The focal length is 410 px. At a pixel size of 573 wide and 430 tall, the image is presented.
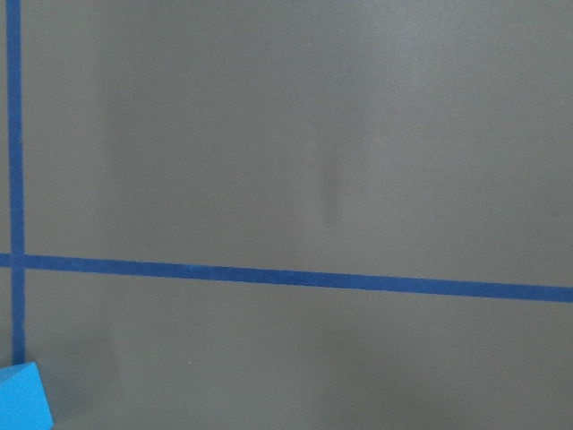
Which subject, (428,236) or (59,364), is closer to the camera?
(428,236)

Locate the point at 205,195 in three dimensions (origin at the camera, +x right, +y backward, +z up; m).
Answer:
(-0.055, -0.278, 0.012)

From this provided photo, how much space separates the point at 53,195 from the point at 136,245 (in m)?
0.07

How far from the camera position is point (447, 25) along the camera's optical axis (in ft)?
0.85

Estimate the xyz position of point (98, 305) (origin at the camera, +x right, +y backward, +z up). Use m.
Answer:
(-0.132, -0.288, -0.064)

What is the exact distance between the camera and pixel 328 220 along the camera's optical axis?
274 mm

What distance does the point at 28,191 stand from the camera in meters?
0.28

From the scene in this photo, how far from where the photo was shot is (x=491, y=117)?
26.2 centimetres

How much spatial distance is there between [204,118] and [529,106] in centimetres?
20.8

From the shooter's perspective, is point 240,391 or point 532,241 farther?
point 240,391

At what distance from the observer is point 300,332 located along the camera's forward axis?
0.28 metres

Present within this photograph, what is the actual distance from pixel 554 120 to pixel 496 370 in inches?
6.56

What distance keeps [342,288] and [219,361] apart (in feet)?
0.33

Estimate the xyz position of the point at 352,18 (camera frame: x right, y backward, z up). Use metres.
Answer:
(0.042, -0.262, 0.124)

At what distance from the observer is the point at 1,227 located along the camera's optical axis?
288mm

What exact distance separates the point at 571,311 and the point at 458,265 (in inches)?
3.11

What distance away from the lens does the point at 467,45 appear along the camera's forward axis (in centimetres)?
25.9

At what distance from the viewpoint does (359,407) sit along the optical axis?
28.3 cm

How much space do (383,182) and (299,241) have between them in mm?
68

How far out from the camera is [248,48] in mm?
268

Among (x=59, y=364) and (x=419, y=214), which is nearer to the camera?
(x=419, y=214)
